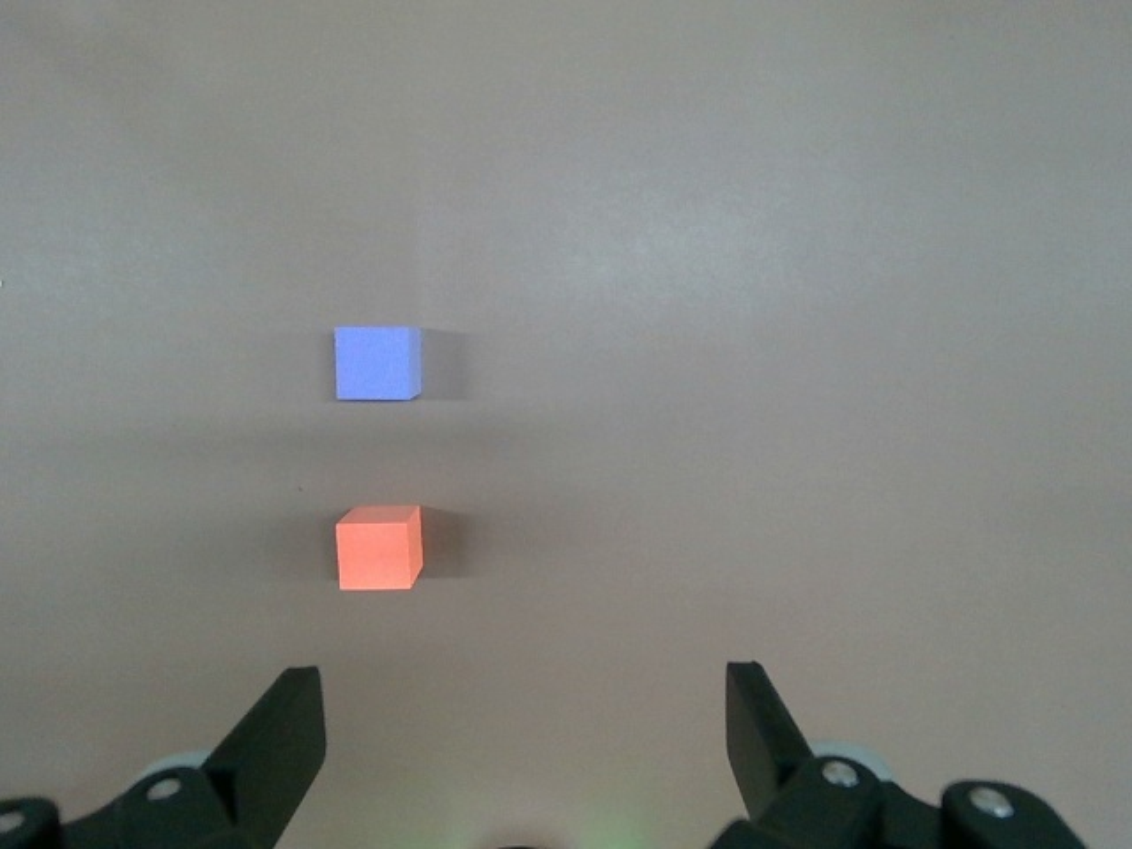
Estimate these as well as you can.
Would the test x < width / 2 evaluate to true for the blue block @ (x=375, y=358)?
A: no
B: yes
B: yes
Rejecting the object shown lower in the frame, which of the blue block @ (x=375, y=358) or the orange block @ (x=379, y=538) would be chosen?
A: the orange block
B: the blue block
B: the blue block
